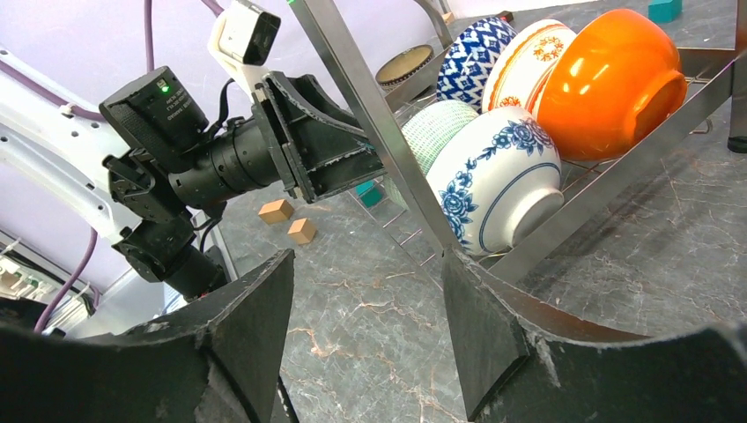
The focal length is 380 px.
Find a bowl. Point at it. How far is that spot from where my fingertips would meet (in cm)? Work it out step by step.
Where the fingertips would meet: at (367, 255), depth ~ 15.0 cm
Bowl: at (493, 174), depth ~ 23.7 cm
Ahead = object depth - fingertip depth = 23.7 - 15.0 = 8.7 cm
Right of the fingertips ~ 7.8 cm
Down from the fingertips ~ -4.1 cm
Distance = sqrt(ahead**2 + right**2 + down**2) = sqrt(8.7**2 + 7.8**2 + (-4.1)**2) = 12.4 cm
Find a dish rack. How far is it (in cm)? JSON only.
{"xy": [605, 185], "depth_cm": 26.6}
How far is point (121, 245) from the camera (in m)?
0.464
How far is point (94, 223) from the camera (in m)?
0.450
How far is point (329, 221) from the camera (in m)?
0.542
